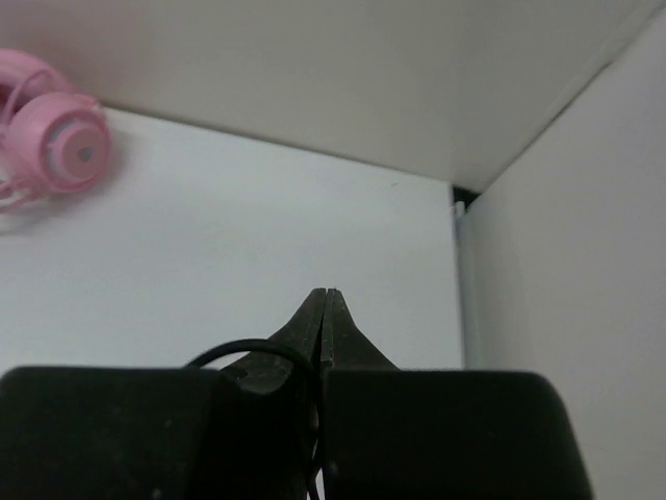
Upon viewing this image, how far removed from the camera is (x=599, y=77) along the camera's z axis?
1.394ft

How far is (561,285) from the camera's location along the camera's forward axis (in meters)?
0.443

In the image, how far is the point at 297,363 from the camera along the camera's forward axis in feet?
0.266

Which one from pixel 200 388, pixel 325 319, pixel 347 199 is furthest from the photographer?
pixel 347 199

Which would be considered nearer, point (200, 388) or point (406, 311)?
point (200, 388)

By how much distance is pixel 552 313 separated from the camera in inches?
17.77

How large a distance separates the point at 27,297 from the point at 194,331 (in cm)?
16.9

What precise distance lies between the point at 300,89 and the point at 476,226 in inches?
13.14

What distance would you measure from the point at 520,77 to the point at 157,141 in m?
0.443

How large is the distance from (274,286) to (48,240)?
0.251 metres

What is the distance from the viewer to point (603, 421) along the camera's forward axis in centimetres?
36.4

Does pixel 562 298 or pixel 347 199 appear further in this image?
pixel 347 199

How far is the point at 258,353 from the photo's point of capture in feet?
0.287

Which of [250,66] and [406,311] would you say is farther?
[406,311]

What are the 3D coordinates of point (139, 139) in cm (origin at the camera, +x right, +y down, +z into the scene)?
(-26.0, -13.9, 52.1)

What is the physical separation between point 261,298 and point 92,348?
179mm

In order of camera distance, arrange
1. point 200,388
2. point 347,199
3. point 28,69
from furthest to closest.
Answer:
point 347,199, point 28,69, point 200,388

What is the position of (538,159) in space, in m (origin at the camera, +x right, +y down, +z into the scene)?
(0.249, -0.110, 0.515)

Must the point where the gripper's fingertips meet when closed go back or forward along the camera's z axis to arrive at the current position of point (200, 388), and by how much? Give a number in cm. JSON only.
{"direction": "back", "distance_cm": 11.6}

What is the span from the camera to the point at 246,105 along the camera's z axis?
51.0 centimetres

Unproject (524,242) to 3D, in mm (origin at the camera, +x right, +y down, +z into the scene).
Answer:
(233, -6, 519)

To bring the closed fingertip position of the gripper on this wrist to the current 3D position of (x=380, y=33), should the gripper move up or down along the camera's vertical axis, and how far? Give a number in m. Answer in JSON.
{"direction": "up", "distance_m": 0.230}

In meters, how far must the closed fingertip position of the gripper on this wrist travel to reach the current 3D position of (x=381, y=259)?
0.397

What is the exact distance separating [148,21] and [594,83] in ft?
1.545

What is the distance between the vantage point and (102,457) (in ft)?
0.098

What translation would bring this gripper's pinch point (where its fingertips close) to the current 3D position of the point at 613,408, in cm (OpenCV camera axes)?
(24.4, 12.3, 20.6)

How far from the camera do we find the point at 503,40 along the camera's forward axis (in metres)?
0.396
